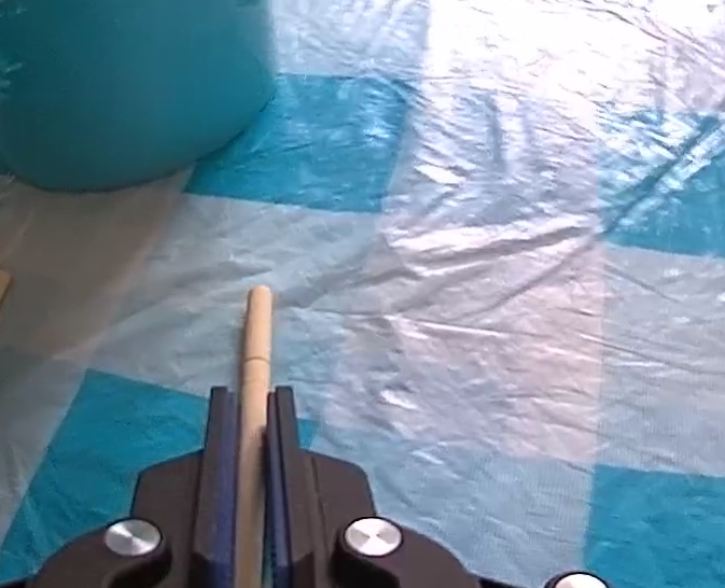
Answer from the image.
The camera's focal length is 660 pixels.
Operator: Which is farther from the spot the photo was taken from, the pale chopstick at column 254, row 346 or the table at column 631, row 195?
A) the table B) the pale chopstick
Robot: A)
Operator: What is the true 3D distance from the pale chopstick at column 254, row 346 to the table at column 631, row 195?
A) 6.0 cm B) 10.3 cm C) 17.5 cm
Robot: B)
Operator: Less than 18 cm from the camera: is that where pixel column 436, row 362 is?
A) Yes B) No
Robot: A)
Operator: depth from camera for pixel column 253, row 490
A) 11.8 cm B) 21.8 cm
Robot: A)
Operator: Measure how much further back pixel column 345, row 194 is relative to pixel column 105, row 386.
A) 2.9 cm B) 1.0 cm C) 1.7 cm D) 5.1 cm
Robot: A)
